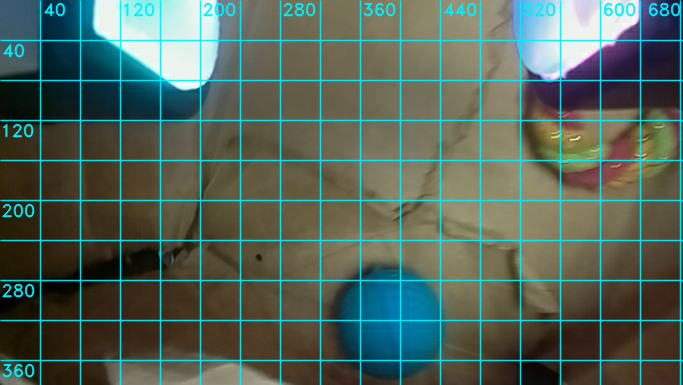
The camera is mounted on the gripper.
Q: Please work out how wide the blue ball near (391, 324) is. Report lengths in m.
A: 0.038 m.
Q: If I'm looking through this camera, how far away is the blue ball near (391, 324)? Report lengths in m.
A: 0.141 m.
